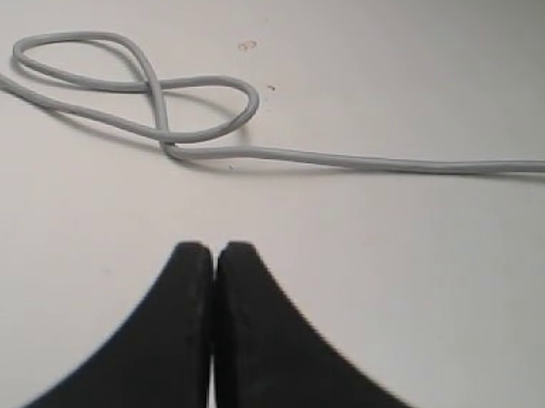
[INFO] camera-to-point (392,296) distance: 354 mm
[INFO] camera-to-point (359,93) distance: 502 mm
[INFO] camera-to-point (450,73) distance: 524 mm
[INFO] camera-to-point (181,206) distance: 401 mm
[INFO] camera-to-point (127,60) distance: 539 mm
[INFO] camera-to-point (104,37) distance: 560 mm
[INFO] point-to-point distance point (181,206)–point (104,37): 227 mm
